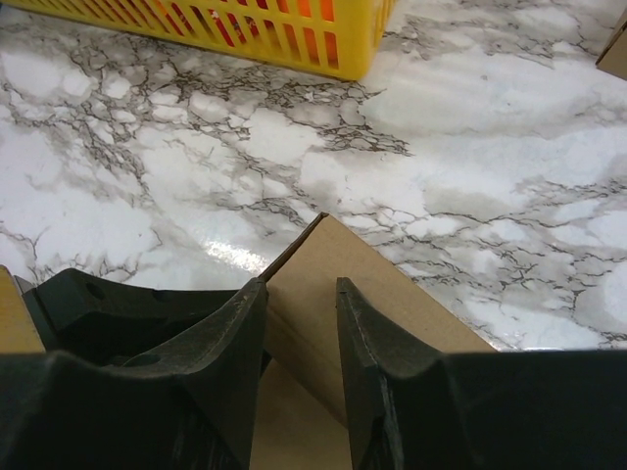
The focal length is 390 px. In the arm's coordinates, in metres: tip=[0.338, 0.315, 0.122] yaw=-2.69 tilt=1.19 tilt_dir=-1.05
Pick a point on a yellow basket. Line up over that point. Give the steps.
Yellow basket: pixel (320, 36)
Where the gripper would land: (302, 289)
Offset right in the image: about 0.002 m
Offset up in the image: about 0.170 m
Image right, in the arm's axes = (cos(yaw), sin(yaw)) = (cos(-2.69), sin(-2.69)) = (-0.900, -0.436)
Image up, in the arm's axes = (-sin(yaw), cos(yaw)) = (0.436, -0.900)
Move = offset right * image right + offset up * image up = 0.002 * (-0.900, -0.436) + 0.170 * (0.436, -0.900) = (0.072, -0.154) m
Goal = tip + move = (0.338, 0.315) + (0.072, -0.154) = (0.410, 0.161) m
Distance to move = sqrt(0.072^2 + (-0.154)^2) = 0.170 m
Lined up to begin with (within 0.02 m)? 0.170 >= 0.02, so no
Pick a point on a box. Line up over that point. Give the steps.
Box: pixel (612, 61)
Where the gripper would land: (302, 289)
Offset right in the image: about 0.195 m
Offset up in the image: about 0.164 m
Image right, in the arm's axes = (cos(yaw), sin(yaw)) = (cos(-2.69), sin(-2.69)) = (-0.900, -0.436)
Image up, in the arm's axes = (-sin(yaw), cos(yaw)) = (0.436, -0.900)
Move = offset right * image right + offset up * image up = 0.195 * (-0.900, -0.436) + 0.164 * (0.436, -0.900) = (-0.104, -0.233) m
Goal = tip + move = (0.338, 0.315) + (-0.104, -0.233) = (0.234, 0.082) m
Distance to move = sqrt((-0.104)^2 + (-0.233)^2) = 0.255 m
Lined up to begin with (within 0.02 m)? 0.255 >= 0.02, so no
